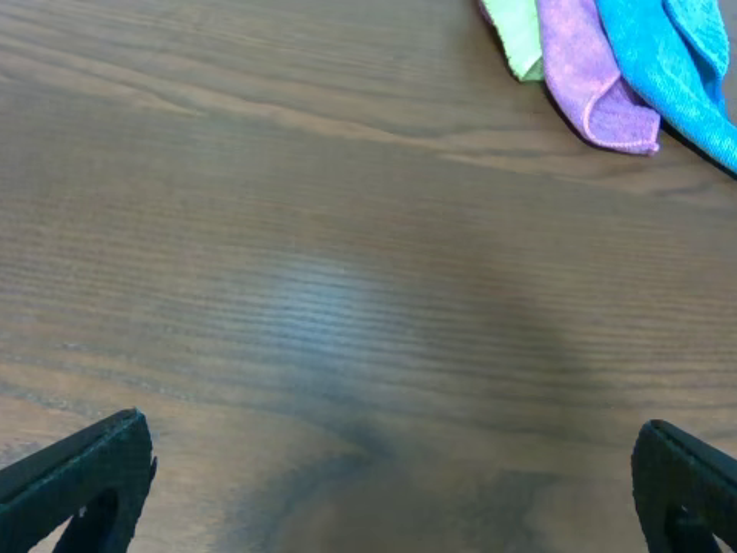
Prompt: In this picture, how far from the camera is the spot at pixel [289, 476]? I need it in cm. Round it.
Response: about 19cm

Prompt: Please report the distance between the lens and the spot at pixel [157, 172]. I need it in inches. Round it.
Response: about 10in

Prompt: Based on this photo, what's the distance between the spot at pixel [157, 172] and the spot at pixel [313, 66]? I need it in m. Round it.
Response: about 0.13m

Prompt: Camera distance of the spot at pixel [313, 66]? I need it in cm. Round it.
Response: about 33cm

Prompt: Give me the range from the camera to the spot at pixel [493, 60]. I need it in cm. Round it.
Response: about 37cm

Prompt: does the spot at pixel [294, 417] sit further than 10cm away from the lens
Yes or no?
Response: yes

